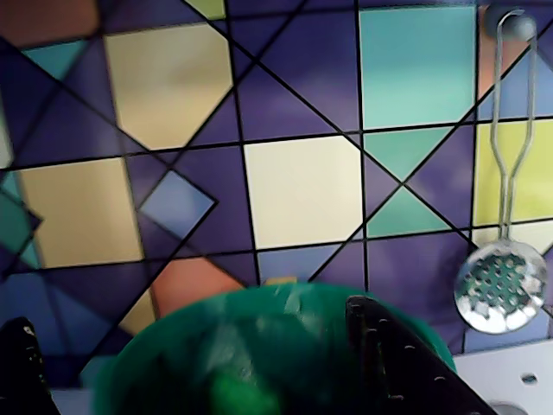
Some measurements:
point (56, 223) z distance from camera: 25.5 cm.
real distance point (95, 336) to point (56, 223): 6.5 cm.
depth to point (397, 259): 27.7 cm.
